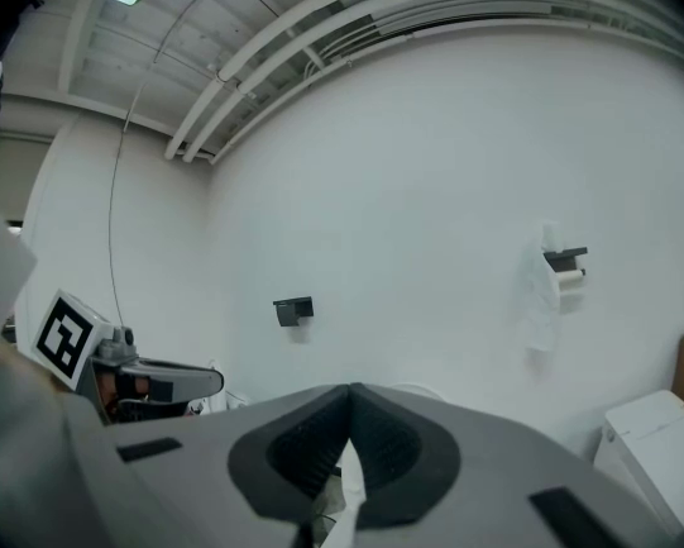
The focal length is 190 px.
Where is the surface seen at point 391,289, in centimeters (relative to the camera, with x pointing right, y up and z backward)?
(20.3, -6.1, -76.6)

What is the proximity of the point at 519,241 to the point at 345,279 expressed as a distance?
28.42 inches

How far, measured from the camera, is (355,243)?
2.809 feet

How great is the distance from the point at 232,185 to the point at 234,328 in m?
1.196

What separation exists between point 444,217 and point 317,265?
612 millimetres

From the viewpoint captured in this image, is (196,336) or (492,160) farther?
(196,336)

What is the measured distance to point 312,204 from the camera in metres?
0.994

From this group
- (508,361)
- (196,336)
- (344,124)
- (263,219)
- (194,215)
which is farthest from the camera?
(194,215)

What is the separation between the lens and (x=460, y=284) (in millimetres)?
636

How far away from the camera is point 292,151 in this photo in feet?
3.657

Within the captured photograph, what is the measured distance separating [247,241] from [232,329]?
2.256ft

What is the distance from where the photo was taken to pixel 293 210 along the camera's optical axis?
3.473 ft

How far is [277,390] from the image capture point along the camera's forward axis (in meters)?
1.060

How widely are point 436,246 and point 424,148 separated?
0.448m

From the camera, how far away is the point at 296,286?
39.91 inches

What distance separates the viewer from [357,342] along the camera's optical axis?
824 millimetres

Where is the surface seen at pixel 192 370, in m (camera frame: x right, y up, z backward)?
(-0.150, -0.093, -0.148)

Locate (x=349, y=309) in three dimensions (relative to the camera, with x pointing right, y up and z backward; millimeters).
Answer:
(34, -161, -852)

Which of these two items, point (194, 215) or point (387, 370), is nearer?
point (387, 370)

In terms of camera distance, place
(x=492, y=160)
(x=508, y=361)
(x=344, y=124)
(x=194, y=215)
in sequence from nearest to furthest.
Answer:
(x=508, y=361), (x=492, y=160), (x=344, y=124), (x=194, y=215)

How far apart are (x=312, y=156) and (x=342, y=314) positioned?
0.907 metres

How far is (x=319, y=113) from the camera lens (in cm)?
103.9

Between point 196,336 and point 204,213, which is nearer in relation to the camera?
point 196,336
